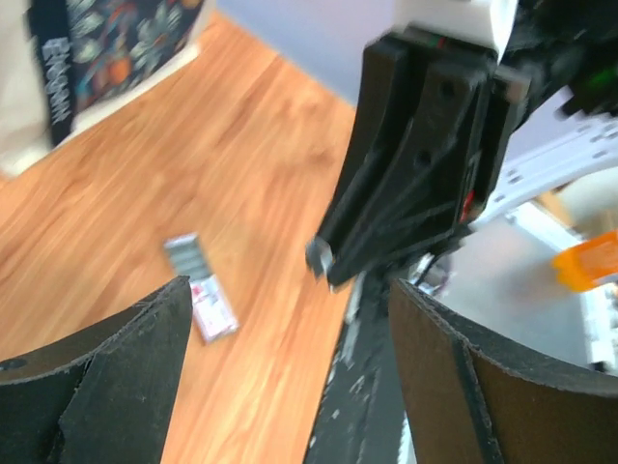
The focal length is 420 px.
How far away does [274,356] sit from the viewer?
0.485m

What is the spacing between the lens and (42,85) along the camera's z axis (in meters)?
0.384

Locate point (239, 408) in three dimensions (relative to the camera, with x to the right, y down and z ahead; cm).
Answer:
(-7.4, 18.8, 44.0)

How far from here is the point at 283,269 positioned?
54.4 cm

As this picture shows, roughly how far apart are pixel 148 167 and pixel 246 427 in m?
0.323

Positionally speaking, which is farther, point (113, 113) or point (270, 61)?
point (270, 61)

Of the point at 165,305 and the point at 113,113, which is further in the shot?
the point at 113,113

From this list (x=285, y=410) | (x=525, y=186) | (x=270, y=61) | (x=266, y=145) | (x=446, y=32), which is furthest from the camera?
(x=270, y=61)

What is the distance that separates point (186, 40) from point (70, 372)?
1.869 feet

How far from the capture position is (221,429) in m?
0.422

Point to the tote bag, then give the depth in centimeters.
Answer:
(21,67), 35.5 centimeters

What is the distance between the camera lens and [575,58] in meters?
0.239

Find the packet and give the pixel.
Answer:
[201, 290]

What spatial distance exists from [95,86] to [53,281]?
8.41 inches

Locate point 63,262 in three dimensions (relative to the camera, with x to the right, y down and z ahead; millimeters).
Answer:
(-251, 31, 414)

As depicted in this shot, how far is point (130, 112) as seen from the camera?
0.529 metres

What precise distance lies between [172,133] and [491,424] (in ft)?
1.784

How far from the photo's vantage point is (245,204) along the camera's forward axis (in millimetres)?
557

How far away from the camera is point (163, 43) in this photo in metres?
0.509
